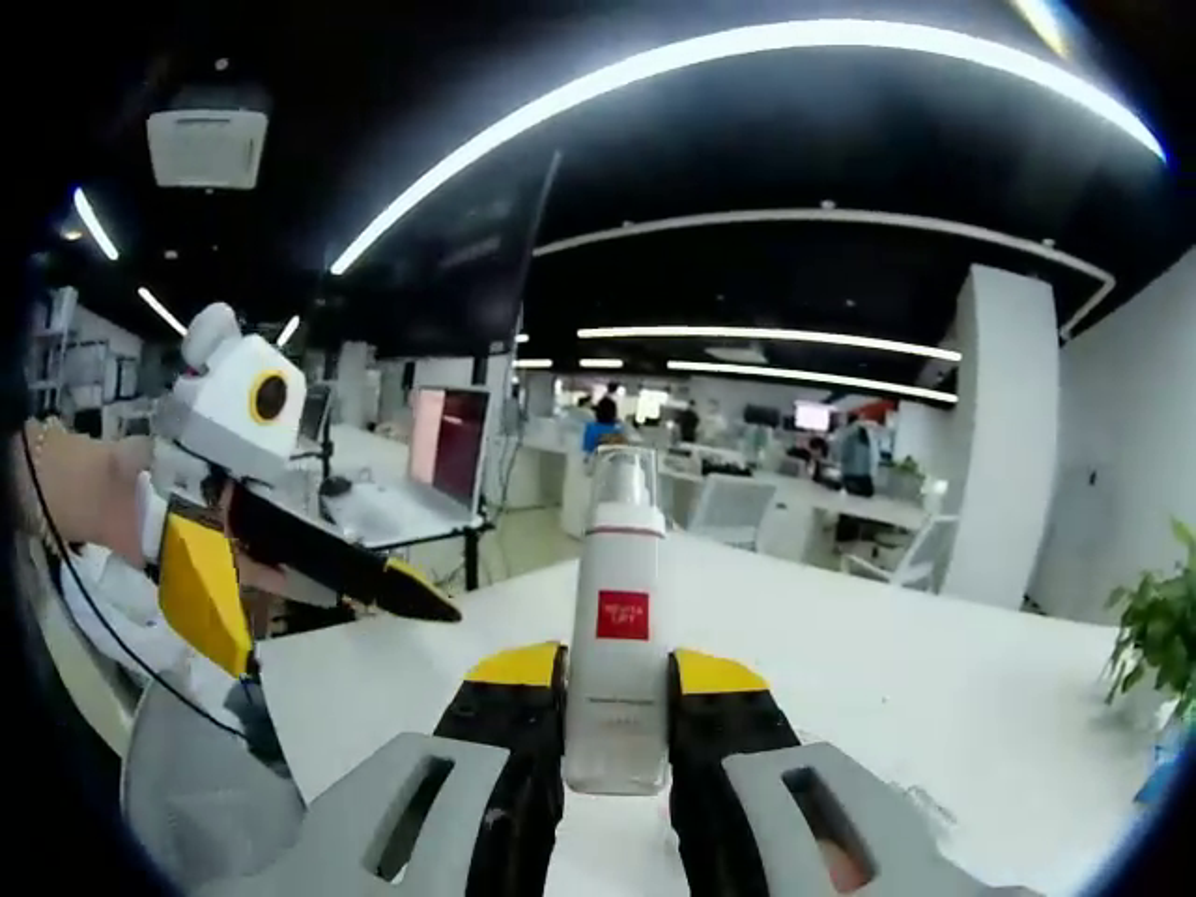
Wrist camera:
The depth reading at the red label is 107mm.
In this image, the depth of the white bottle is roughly 89mm.
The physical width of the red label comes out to 14mm.
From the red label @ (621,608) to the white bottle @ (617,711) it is 30mm.
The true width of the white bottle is 25mm.
